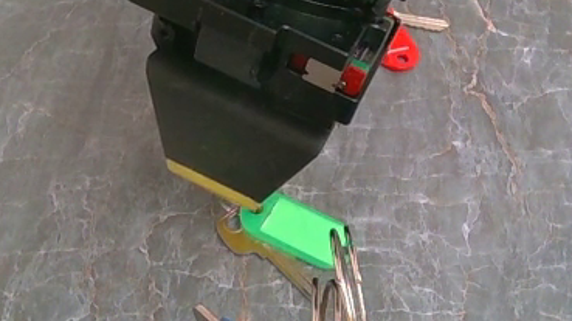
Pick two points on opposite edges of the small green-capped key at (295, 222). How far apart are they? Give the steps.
Actual size ≈ 1.9 cm
Endpoints: (282, 252), (304, 205)
Size in pixels = √((304 - 282)² + (252 - 205)²) = 52 px
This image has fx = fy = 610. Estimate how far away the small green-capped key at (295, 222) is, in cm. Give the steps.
Depth = focal length · actual size / size in pixels = 610 · 1.9 / 52 = 22.3 cm
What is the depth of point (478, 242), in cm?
24.8
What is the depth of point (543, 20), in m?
0.328
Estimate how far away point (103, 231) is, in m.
0.241
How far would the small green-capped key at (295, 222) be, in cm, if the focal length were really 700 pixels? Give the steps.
Depth = focal length · actual size / size in pixels = 700 · 1.9 / 52 = 25.6 cm
